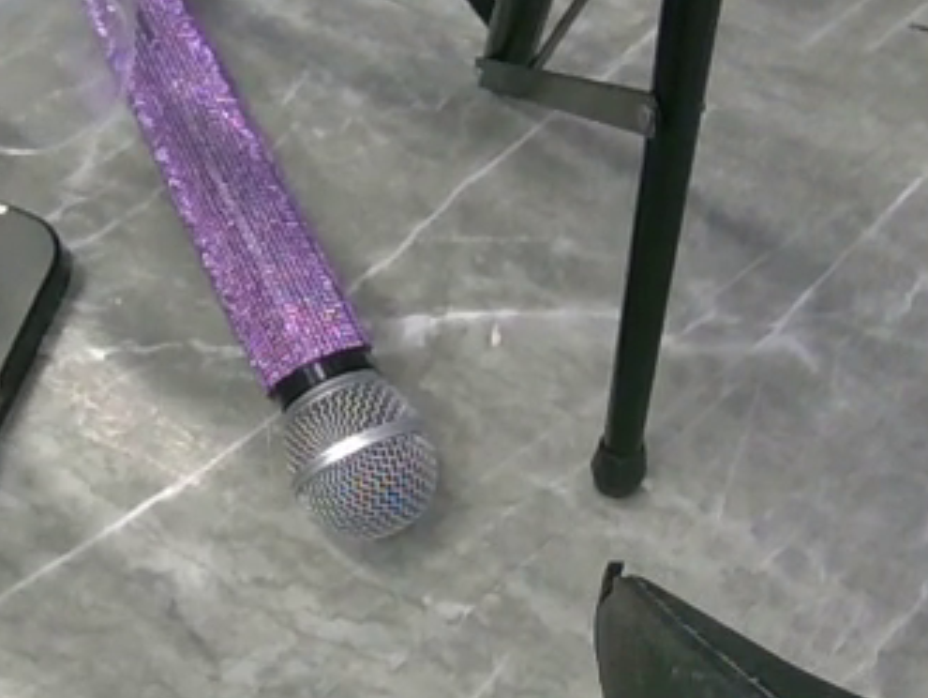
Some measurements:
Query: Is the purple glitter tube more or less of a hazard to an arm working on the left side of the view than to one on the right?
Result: more
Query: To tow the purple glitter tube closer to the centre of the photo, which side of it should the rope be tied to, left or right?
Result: right
